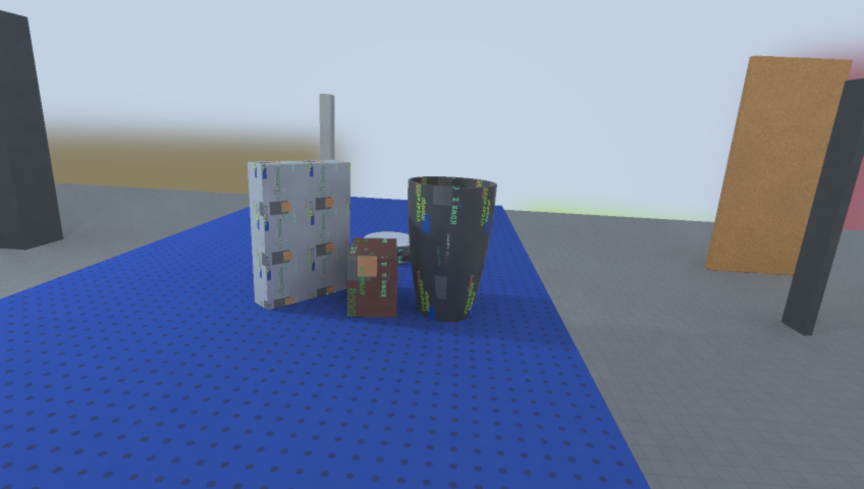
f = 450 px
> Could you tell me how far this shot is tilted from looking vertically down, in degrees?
75
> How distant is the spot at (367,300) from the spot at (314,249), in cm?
9.6
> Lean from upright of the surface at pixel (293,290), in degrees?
0
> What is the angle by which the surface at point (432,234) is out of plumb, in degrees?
5
